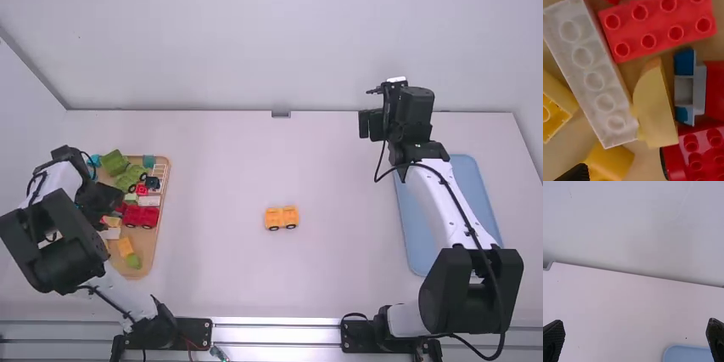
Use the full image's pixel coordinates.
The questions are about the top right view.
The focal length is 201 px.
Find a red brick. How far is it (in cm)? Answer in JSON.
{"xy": [657, 21], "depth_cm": 11.6}
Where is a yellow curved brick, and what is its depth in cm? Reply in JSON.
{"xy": [654, 104], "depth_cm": 11.8}
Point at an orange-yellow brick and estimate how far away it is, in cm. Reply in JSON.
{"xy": [607, 170], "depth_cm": 15.4}
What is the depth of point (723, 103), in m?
0.13
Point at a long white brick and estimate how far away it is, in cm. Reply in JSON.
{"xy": [585, 68], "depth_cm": 12.9}
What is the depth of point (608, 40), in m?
0.12
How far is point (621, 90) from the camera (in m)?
0.13
